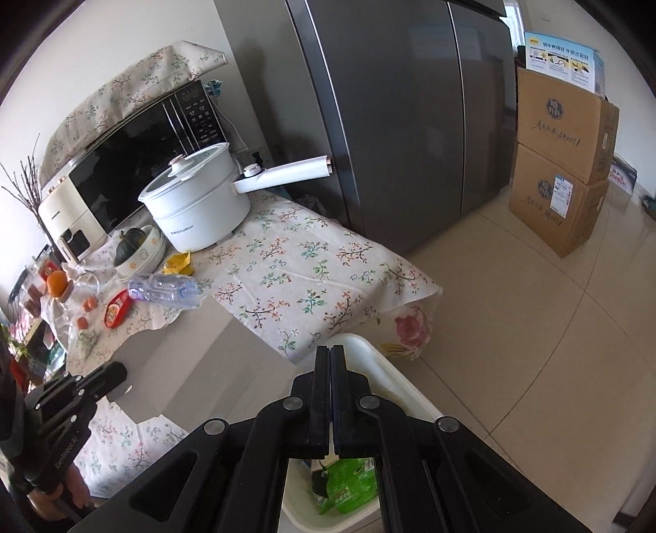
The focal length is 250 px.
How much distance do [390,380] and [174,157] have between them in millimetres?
733

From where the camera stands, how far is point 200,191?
0.41 metres

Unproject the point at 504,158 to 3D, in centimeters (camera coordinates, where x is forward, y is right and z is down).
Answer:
(75.1, 72.1, -53.5)

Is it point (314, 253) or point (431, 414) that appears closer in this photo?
point (431, 414)

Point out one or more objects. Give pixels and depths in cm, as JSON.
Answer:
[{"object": "bin", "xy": [369, 357], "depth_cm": 33.3}, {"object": "green packet", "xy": [349, 480], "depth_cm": 27.3}]

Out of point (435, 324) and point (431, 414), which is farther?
point (435, 324)

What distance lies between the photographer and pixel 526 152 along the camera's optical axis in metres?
0.58

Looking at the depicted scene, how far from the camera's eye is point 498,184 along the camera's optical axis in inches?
32.61

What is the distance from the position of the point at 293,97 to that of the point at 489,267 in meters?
0.73

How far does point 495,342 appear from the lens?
0.53 metres

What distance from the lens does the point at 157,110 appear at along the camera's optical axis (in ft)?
1.34

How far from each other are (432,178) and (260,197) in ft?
1.51

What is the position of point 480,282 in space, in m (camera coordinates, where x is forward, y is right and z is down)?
(0.650, 0.445, -0.017)

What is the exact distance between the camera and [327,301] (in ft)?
1.10

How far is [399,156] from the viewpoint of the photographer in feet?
1.66

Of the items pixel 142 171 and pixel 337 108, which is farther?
pixel 142 171

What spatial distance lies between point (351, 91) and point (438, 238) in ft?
1.90

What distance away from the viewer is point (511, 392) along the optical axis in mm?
442
